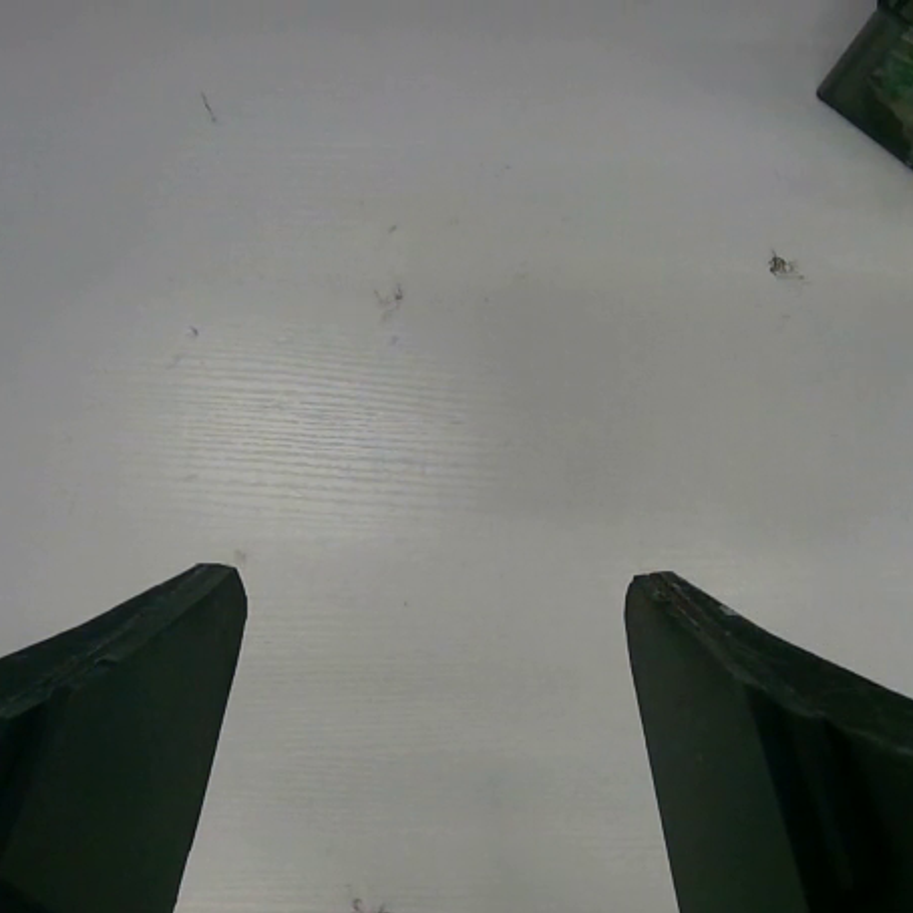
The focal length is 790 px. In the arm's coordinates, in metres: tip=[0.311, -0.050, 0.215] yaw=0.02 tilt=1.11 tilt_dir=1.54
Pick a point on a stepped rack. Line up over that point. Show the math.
Stepped rack: pixel (901, 91)
Going straight down, the gripper lands at: (400, 634)
Error right in the image ~ 0.234 m
Error up in the image ~ 0.258 m
Image right, in the arm's axes = (cos(yaw), sin(yaw)) = (cos(0.02), sin(0.02)) = (1.000, 0.020)
Image up, in the arm's axes = (-sin(yaw), cos(yaw)) = (-0.020, 1.000)
Move = error right * image right + error up * image up = 0.234 * (1.000, 0.020) + 0.258 * (-0.020, 1.000) = (0.229, 0.263) m
Target = tip + move = (0.311, -0.050) + (0.229, 0.263) = (0.540, 0.213) m
Distance to move = sqrt(0.229**2 + 0.263**2) = 0.349 m
Lined up before moving (within 0.02 m)? 0.349 >= 0.02, so no
